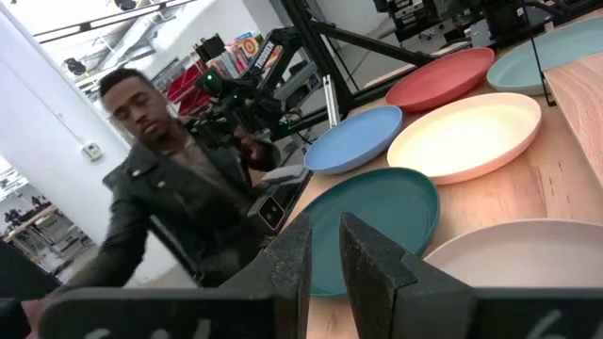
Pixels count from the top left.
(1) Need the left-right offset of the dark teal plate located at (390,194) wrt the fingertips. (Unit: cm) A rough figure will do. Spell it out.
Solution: right: ten centimetres
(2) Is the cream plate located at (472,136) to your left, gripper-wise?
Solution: nope
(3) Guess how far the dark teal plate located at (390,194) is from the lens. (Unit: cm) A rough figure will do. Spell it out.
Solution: thirty-eight centimetres
